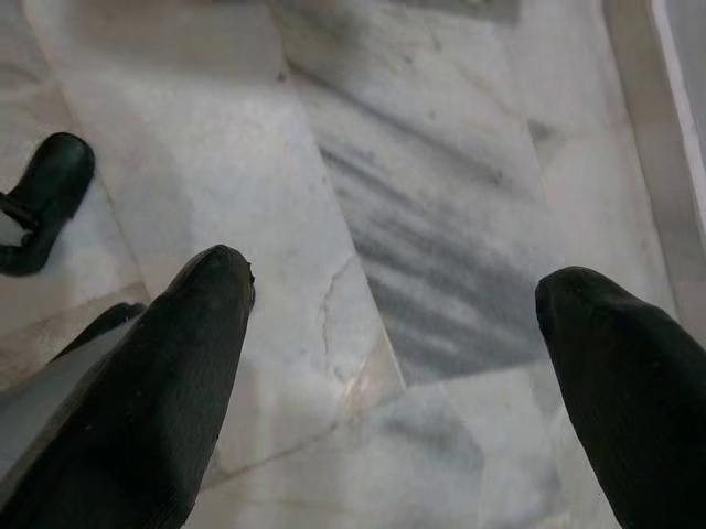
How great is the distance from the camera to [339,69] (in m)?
0.627

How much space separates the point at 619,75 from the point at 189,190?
68.2 centimetres

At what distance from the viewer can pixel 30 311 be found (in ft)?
1.870

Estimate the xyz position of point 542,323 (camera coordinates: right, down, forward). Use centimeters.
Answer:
(4.3, 1.4, 10.1)

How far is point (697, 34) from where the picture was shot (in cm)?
58.7

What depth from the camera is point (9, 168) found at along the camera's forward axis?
1.827 feet

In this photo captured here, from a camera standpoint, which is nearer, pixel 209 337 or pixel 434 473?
pixel 209 337

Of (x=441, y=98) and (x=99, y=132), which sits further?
(x=441, y=98)

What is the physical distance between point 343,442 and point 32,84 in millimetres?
635

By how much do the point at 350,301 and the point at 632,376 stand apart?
0.582 meters

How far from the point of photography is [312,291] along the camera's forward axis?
0.635 m

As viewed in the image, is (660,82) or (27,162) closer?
(27,162)

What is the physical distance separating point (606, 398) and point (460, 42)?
0.691m

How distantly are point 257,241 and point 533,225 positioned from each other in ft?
1.394

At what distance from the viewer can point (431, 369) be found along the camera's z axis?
0.675m

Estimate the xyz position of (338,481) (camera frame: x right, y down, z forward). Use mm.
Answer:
(-22, 326, 659)

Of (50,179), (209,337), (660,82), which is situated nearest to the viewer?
(209,337)

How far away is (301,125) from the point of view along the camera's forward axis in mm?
620

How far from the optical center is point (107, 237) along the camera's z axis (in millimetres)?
581

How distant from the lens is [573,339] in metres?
0.085

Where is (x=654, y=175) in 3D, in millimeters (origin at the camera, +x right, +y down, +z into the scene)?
(482, -137, 704)

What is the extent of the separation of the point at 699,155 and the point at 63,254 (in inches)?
35.00

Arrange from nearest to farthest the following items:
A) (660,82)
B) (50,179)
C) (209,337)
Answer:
(209,337)
(50,179)
(660,82)
